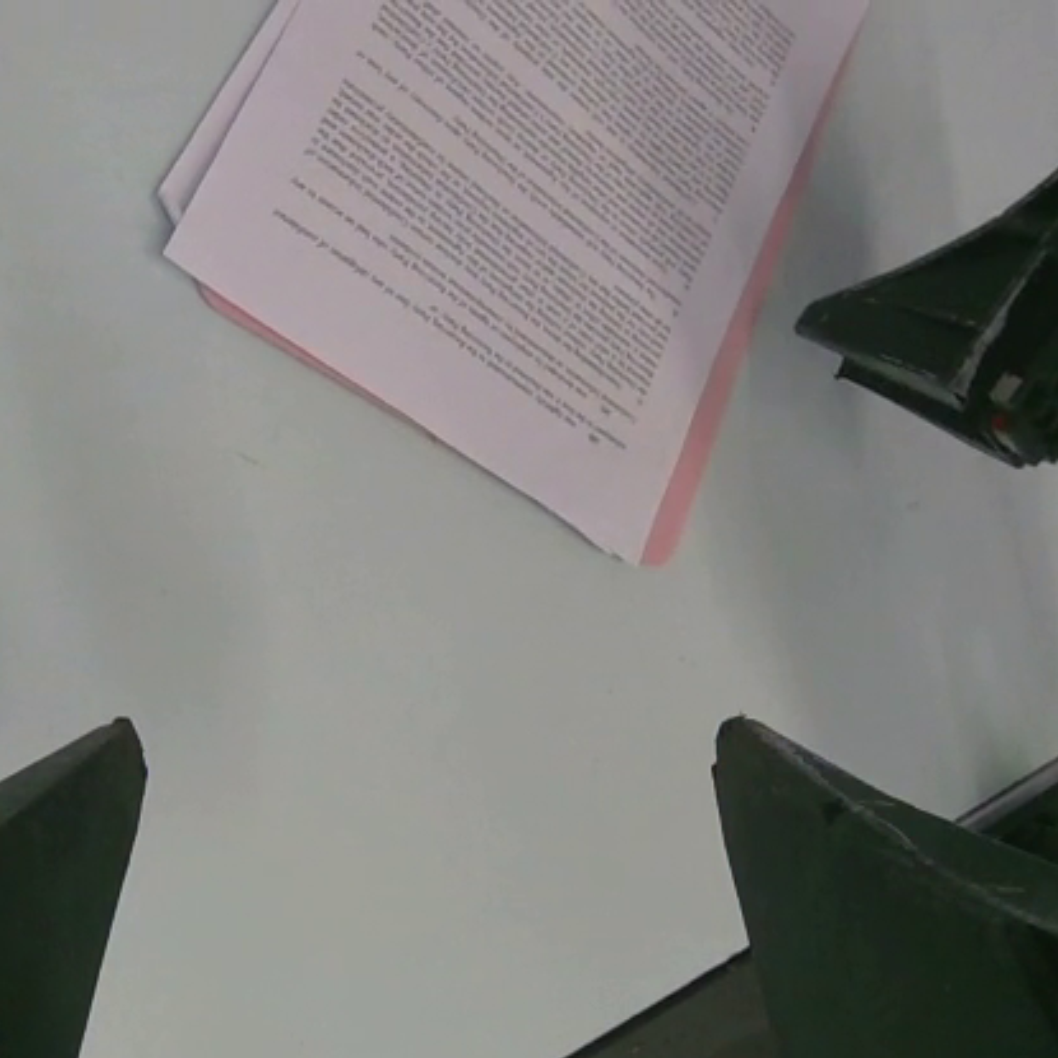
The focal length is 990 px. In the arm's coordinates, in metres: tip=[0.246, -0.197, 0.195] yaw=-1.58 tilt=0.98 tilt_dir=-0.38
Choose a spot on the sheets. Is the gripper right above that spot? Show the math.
Sheets: pixel (557, 207)
Spot straight below the gripper: (194, 694)
Error right in the picture ≈ 0.136 m
Error up in the picture ≈ 0.184 m
Picture right, in the arm's axes = (cos(yaw), sin(yaw)) = (cos(-1.58), sin(-1.58)) = (-0.009, -1.000)
Picture up, in the arm's axes = (-sin(yaw), cos(yaw)) = (1.000, -0.009)
Move = error right * picture right + error up * picture up = 0.136 * (-0.009, -1.000) + 0.184 * (1.000, -0.009) = (0.183, -0.138) m
Target = tip + move = (0.246, -0.197) + (0.183, -0.138) = (0.429, -0.335) m
Length of the move = sqrt(0.183^2 + (-0.138)^2) = 0.229 m
Lined up (within 0.02 m)? 0.229 >= 0.02, so no
